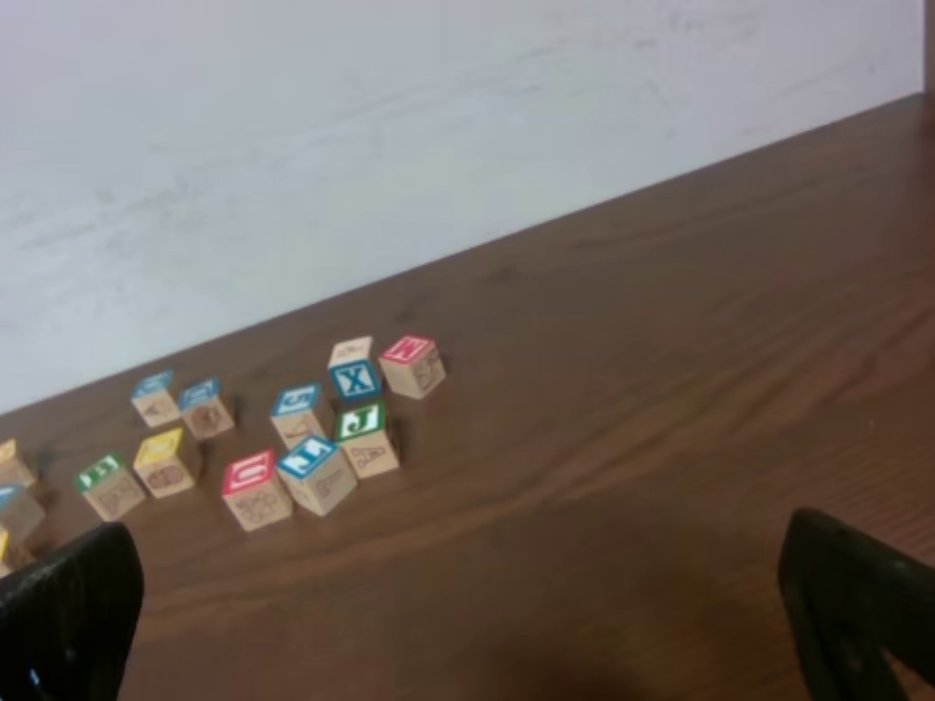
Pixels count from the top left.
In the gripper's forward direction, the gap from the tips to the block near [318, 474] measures 0.22 m.
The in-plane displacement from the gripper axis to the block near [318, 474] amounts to 0.07 m to the left and 0.14 m down.
